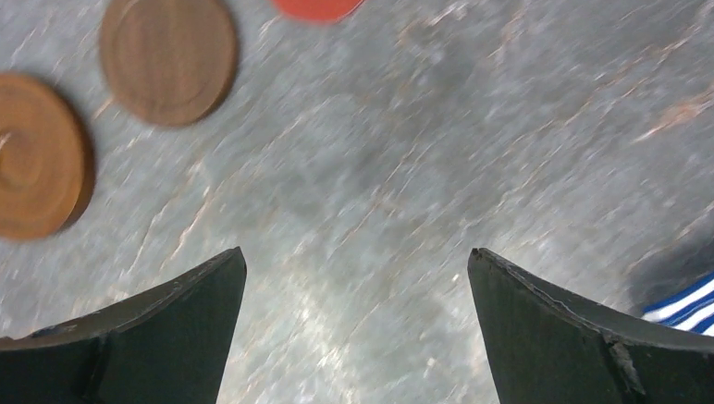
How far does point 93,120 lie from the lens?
0.845 ft

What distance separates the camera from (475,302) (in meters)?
0.142

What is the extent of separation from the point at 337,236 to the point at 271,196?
0.046m

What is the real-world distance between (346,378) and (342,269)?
0.069 meters

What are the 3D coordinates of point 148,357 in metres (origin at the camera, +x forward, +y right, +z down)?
(0.082, -0.043, 0.032)

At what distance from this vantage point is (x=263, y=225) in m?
0.244

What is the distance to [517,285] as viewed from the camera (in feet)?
0.342

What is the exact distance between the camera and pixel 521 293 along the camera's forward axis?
0.101 meters

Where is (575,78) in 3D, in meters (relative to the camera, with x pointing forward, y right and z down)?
(0.206, 0.113, -0.064)

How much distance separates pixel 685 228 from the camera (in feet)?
0.666

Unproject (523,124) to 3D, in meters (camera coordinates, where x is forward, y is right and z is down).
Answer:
(0.212, 0.088, -0.041)

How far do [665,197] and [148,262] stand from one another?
30.4 centimetres

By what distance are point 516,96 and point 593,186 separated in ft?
0.204

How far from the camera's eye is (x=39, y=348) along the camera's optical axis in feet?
0.184

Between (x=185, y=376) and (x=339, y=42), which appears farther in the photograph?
(x=339, y=42)

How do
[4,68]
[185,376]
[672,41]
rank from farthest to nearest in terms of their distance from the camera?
[4,68] > [672,41] > [185,376]

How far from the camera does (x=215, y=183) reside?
9.72 inches

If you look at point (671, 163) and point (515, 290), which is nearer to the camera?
point (515, 290)

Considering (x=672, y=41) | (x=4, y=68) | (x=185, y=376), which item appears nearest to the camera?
(x=185, y=376)

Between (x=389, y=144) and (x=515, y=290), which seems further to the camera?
(x=389, y=144)

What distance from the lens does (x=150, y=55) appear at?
0.241 meters

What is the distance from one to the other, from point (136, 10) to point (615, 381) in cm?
28.6

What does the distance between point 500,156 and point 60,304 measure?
30.7 cm
